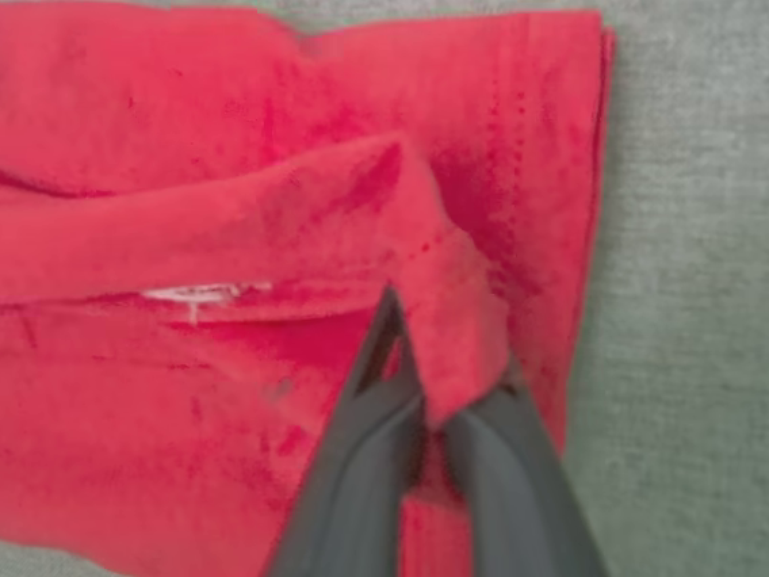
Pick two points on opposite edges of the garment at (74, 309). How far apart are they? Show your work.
Physical size ≈ 12.5 cm
Edge pixels: (64, 547), (87, 3)
Size in pixels = √((87 - 64)² + (547 - 3)²) = 544 px
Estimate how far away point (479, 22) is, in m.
0.121
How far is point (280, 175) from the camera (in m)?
0.117
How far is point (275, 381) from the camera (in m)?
0.128
